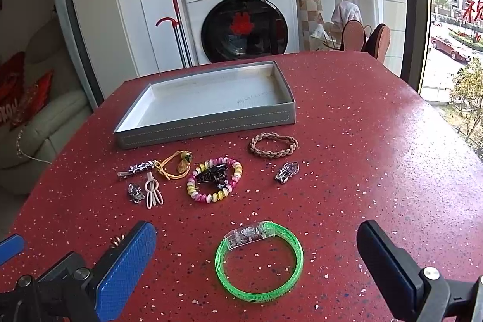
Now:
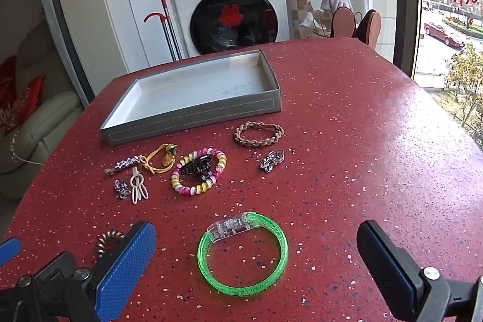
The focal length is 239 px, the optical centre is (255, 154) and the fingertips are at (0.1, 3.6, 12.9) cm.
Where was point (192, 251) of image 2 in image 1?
[208, 257]
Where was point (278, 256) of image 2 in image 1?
[293, 264]
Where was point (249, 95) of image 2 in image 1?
[265, 106]
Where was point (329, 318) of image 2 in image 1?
out of view
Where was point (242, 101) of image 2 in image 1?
[258, 112]
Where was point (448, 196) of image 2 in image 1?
[453, 211]
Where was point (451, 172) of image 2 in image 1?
[456, 188]
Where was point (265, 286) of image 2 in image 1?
[281, 293]
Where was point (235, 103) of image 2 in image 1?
[250, 113]
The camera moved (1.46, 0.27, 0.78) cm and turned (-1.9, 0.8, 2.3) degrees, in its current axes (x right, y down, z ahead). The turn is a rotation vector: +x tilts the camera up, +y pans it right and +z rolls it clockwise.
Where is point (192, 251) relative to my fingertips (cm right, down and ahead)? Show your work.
In image 1: (208, 257)
Lens distortion: too large to triangulate
Estimated depth ≈ 19.8 cm
Right of the camera ≈ -5.7 cm
Down from the camera ≈ 8.7 cm
Offset = (right, down, depth) - fingertips = (-5.7, 8.7, 19.8) - (0.1, 3.6, 12.9) = (-5.8, 5.1, 6.9) cm
Is that point where the fingertips would close? no
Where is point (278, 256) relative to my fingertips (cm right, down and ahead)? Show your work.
In image 1: (293, 264)
Lens distortion: too large to triangulate
Estimated depth ≈ 18.6 cm
Right of the camera ≈ 1.9 cm
Down from the camera ≈ 8.5 cm
Offset = (right, down, depth) - fingertips = (1.9, 8.5, 18.6) - (0.1, 3.6, 12.9) = (1.8, 4.9, 5.7) cm
Is that point where the fingertips would close? no
